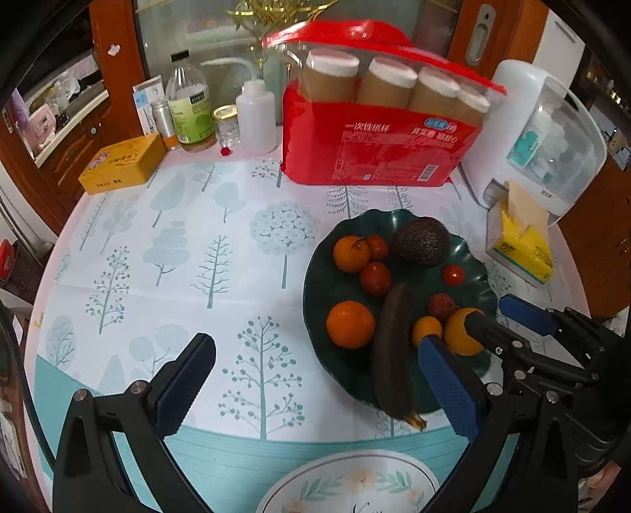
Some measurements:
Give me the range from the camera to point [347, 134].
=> From the lens, point [347, 134] is about 249 millimetres away.
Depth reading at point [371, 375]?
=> The distance from the camera to point [371, 375] is 210 millimetres.
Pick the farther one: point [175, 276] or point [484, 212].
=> Of point [175, 276] and point [484, 212], the one farther from the camera is point [484, 212].
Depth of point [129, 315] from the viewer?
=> The picture puts point [129, 315] at a depth of 228 millimetres.
